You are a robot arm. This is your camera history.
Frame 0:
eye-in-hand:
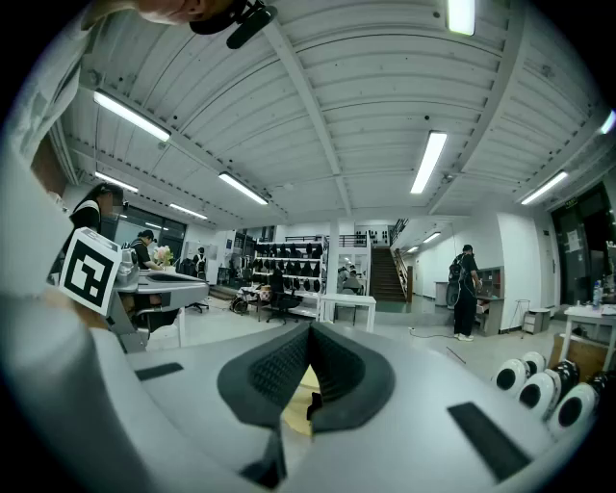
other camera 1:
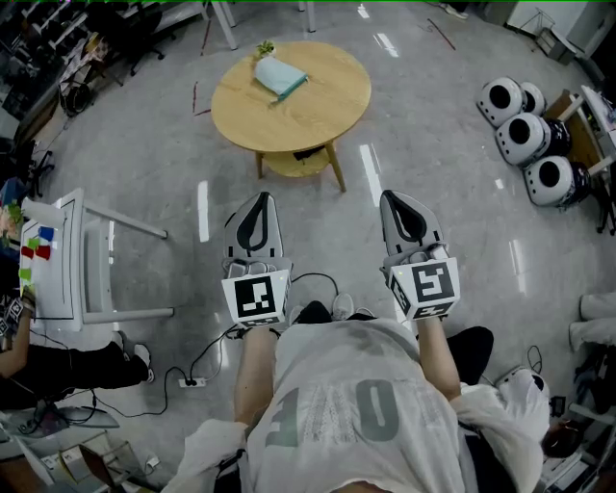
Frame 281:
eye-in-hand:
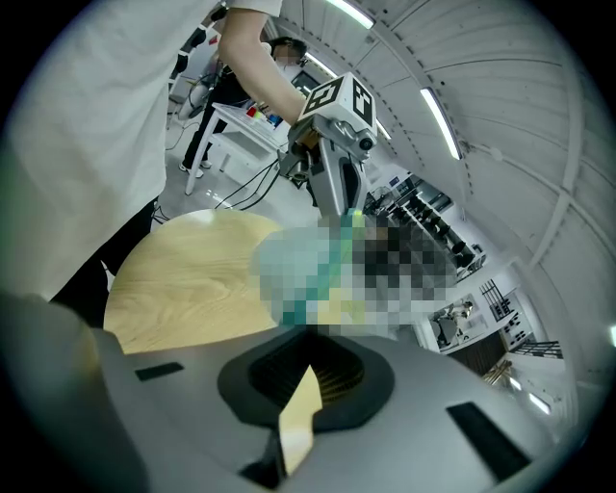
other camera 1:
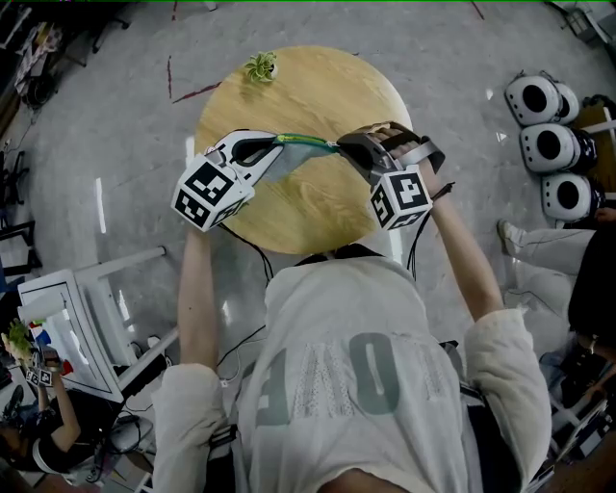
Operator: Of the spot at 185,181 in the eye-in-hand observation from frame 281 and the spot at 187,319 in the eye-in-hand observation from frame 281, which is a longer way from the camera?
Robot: the spot at 185,181 in the eye-in-hand observation from frame 281
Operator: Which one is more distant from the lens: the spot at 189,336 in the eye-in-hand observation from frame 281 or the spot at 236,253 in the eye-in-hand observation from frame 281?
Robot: the spot at 236,253 in the eye-in-hand observation from frame 281
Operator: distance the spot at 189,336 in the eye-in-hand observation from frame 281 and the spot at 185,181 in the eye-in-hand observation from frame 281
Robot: approximately 157 centimeters
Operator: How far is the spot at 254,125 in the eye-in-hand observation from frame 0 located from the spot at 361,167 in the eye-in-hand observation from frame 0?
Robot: approximately 181 centimeters
